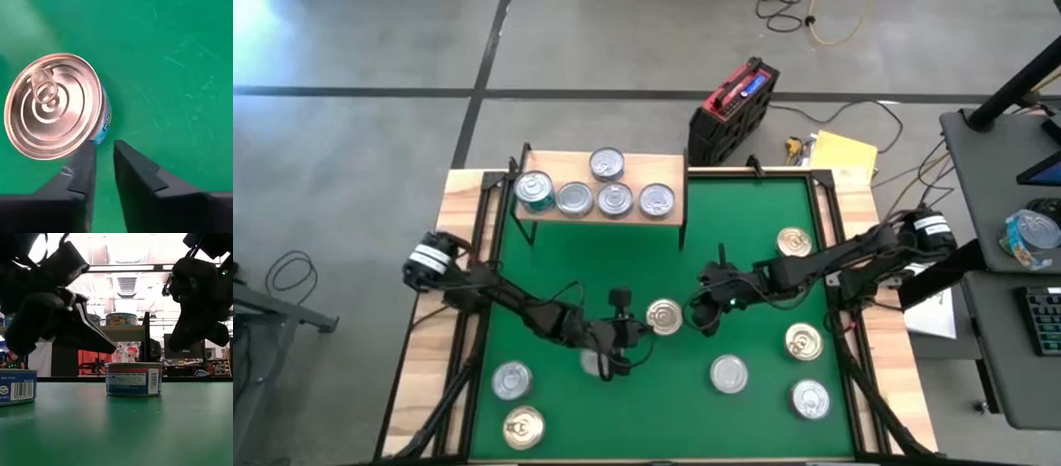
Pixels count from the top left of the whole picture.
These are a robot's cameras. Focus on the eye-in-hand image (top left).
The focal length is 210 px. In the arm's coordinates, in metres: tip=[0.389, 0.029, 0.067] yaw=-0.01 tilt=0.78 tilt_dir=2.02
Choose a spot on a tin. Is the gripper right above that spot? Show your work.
Tin: pixel (55, 106)
Where the gripper would land: (136, 163)
Offset right in the picture ≈ -0.049 m
Offset up in the picture ≈ 0.041 m
Picture right, in the arm's axes = (cos(yaw), sin(yaw)) = (cos(-0.01), sin(-0.01)) = (1.000, -0.010)
Picture up, in the arm's axes = (-sin(yaw), cos(yaw)) = (0.010, 1.000)
Move = offset right * picture right + offset up * picture up = -0.049 * (1.000, -0.010) + 0.041 * (0.010, 1.000) = (-0.049, 0.041) m
New position = tip + move = (0.389, 0.029) + (-0.049, 0.041) = (0.340, 0.070) m
Distance to move = sqrt((-0.049)^2 + 0.041^2) = 0.064 m
Lined up (within 0.02 m)? 0.064 >= 0.02, so no
